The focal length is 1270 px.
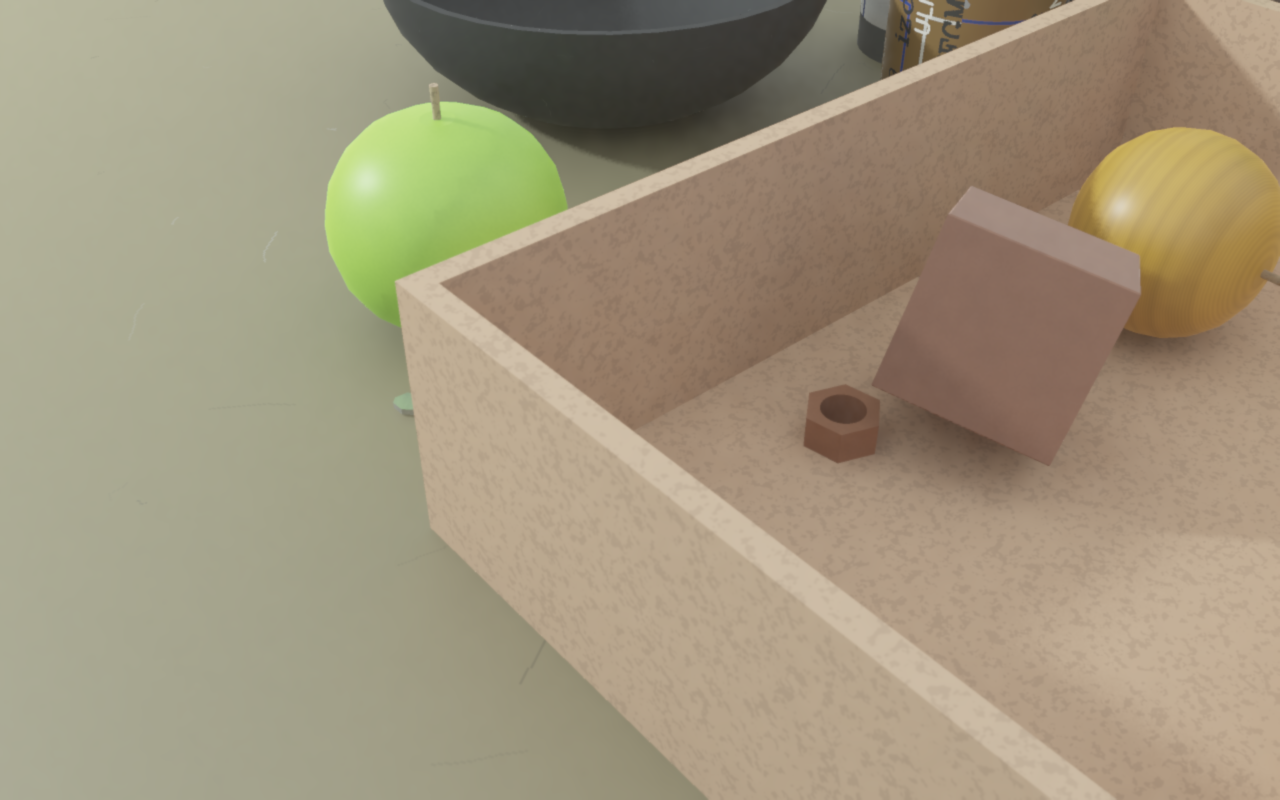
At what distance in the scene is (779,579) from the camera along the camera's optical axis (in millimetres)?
208

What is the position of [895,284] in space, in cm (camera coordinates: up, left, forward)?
(3.7, -8.1, 40.4)

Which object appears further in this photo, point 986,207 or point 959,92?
point 959,92

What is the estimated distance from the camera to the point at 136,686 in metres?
0.28

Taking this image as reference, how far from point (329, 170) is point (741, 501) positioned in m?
0.23

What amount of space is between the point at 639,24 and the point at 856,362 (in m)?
0.26

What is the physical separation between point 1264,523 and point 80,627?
292 millimetres

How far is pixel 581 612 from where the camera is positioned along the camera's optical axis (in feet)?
0.90

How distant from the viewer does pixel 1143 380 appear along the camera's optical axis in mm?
368

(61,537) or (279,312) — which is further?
(279,312)

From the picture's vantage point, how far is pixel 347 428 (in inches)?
14.03

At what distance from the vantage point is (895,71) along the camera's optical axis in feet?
1.61

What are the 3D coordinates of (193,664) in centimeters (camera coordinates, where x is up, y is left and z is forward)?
(-6.1, 10.2, 29.0)

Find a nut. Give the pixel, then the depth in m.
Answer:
[842,423], 0.353 m

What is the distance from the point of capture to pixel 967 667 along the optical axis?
0.936ft

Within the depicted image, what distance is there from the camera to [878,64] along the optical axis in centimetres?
54.8

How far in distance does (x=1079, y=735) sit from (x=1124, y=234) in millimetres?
149

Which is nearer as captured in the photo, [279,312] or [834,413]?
[834,413]
